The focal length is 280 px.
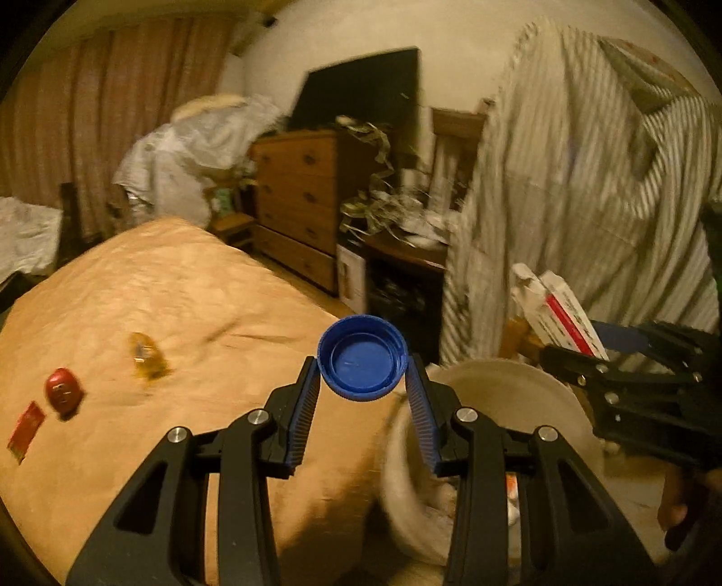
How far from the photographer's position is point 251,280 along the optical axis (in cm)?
53.7

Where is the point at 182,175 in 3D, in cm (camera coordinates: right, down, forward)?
(-124.5, -83.1, 145.8)

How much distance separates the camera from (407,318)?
920mm

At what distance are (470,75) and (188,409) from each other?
1504mm

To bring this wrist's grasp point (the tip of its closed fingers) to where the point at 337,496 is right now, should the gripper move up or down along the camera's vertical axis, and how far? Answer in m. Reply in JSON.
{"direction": "down", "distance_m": 0.163}

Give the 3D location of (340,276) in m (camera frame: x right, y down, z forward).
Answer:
(-0.116, -0.099, 1.359)

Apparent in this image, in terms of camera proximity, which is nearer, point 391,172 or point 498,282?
point 498,282

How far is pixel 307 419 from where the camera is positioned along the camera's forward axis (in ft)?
0.289

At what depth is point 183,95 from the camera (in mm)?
1625

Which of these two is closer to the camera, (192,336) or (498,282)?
(192,336)

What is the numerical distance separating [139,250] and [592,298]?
4.679ft

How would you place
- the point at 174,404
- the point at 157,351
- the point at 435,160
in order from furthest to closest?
the point at 435,160 → the point at 157,351 → the point at 174,404

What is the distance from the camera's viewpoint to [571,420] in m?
0.253

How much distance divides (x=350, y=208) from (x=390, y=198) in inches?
7.02

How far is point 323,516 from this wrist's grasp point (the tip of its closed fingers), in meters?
0.194

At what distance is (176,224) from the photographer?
93.6 centimetres

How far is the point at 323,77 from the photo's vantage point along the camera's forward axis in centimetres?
134.5

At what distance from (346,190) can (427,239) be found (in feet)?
1.463

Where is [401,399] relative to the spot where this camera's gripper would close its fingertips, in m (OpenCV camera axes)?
(0.043, 0.084, 0.174)

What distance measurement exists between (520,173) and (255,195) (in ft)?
5.286

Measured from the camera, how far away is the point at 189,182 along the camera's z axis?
1510mm

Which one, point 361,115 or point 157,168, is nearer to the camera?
point 361,115

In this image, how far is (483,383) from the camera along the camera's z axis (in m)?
0.334

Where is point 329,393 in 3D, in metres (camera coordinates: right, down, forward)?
(-0.042, 0.115, 0.314)

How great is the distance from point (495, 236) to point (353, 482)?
656mm

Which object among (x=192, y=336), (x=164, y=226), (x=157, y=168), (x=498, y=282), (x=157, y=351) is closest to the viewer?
(x=157, y=351)

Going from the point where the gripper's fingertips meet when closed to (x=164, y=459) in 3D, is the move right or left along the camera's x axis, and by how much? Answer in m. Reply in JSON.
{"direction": "left", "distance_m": 0.054}
